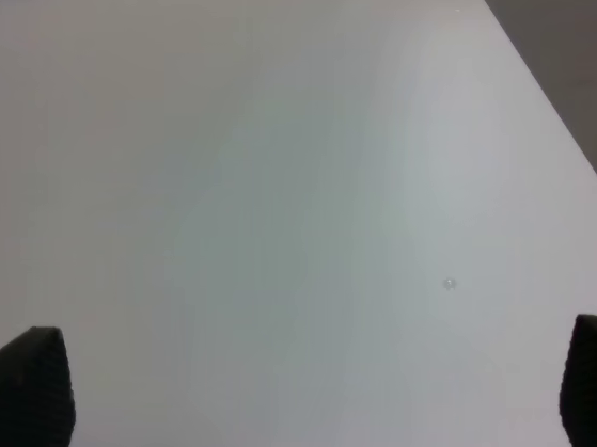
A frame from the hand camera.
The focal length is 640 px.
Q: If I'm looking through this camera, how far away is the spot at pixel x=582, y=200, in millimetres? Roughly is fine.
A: 436 millimetres
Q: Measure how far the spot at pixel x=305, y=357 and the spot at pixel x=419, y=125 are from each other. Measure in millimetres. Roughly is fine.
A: 210 millimetres
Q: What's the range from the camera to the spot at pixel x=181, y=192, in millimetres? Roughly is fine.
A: 462 millimetres
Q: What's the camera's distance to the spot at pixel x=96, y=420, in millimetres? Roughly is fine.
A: 362 millimetres
